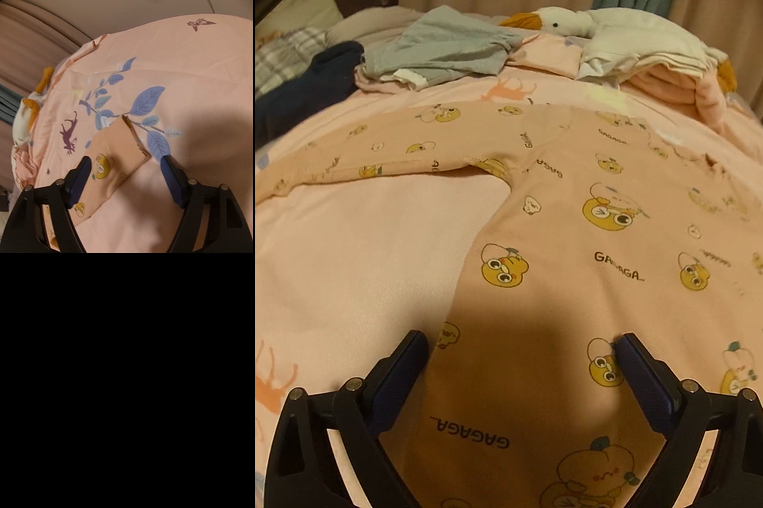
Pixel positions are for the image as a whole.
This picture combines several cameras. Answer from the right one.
Can you tell me whether the pink bedspread near x=347, y=242 or the surface at x=684, y=223 is closer to the camera? Reply in plain English. -> In the depth comparison of the pink bedspread near x=347, y=242 and the surface at x=684, y=223, the closer one is the pink bedspread near x=347, y=242.
Which is further off, the surface at x=332, y=165 or the surface at x=627, y=427? Reply in plain English. -> Of the surface at x=332, y=165 and the surface at x=627, y=427, the one sitting further away is the surface at x=332, y=165.
What is the Euclidean distance between the pink bedspread near x=347, y=242 and the surface at x=580, y=184 (millimetres)? Reply in plain English. -> Taking depth into account, the pink bedspread near x=347, y=242 and the surface at x=580, y=184 are 160 millimeters apart.
Depth of the surface at x=665, y=337 from the viewer (millimetres)? Reply in plain English. -> Looking through the camera, the surface at x=665, y=337 is about 98 millimeters away.
